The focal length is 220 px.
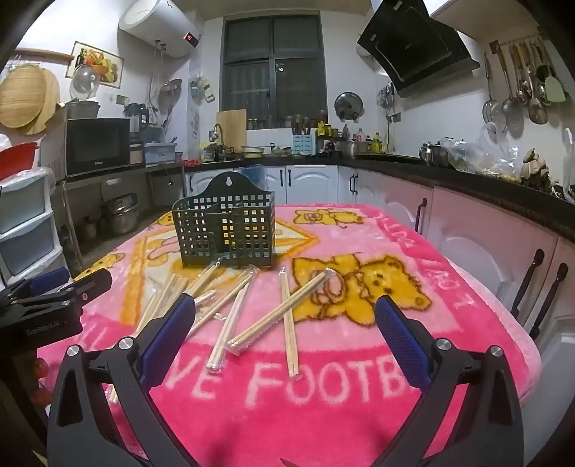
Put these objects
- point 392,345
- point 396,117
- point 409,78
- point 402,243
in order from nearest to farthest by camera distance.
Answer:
point 392,345 → point 402,243 → point 409,78 → point 396,117

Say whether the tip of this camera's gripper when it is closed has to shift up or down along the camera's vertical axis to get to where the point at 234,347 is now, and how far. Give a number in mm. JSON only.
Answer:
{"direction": "down", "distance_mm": 75}

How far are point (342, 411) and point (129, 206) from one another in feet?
4.315

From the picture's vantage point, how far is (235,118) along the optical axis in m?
1.999

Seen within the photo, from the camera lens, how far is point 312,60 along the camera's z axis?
1.855 meters

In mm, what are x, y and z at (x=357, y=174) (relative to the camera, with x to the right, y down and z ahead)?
(417, -356, 1203)

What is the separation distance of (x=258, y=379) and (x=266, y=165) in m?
1.635

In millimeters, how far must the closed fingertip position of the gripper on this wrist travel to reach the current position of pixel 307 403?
105

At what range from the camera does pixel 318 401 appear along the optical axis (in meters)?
0.144

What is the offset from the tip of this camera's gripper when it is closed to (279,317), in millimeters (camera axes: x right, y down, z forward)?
(-8, 60, 120)

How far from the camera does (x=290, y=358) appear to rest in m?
0.189

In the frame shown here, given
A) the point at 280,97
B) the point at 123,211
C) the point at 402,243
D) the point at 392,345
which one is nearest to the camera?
the point at 392,345

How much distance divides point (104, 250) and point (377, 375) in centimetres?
119.7

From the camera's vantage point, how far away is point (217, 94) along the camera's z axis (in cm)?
193.0

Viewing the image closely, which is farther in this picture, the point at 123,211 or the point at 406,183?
the point at 123,211

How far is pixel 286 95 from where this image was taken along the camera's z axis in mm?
2029

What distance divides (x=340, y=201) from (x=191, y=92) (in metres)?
1.805

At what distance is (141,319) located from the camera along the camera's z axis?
238 millimetres

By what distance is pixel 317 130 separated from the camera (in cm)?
197.3

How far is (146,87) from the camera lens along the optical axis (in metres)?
1.331

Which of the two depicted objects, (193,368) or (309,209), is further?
(309,209)

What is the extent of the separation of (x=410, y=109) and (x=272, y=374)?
1.871 meters

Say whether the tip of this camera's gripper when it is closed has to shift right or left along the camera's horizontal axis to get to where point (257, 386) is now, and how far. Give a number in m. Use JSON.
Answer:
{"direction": "left", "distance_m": 0.025}

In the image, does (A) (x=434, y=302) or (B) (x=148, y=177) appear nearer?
(A) (x=434, y=302)

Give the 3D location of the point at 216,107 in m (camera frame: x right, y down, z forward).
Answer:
(-0.732, -1.362, 1.983)

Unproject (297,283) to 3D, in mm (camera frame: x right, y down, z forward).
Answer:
(18, 73, 330)

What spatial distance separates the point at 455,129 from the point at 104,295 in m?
1.571
